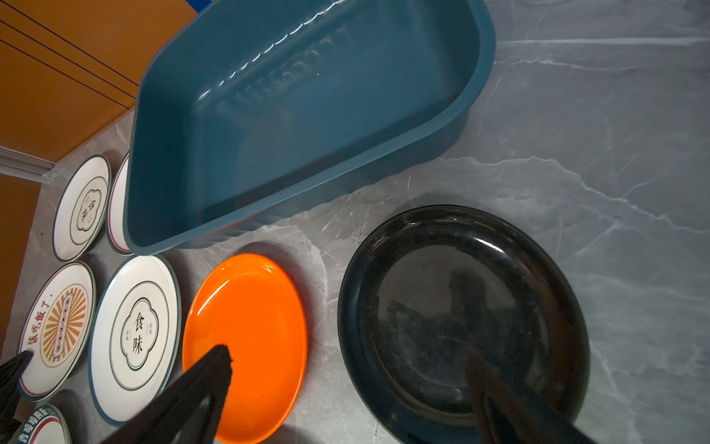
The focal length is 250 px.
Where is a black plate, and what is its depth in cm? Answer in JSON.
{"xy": [449, 281], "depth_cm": 17.8}
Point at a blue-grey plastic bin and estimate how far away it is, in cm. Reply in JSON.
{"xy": [297, 99], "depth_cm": 28.4}
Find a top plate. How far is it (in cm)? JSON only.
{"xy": [82, 204], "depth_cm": 46.4}
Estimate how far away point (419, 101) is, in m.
0.220
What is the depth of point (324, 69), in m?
0.276
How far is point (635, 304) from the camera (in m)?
0.142
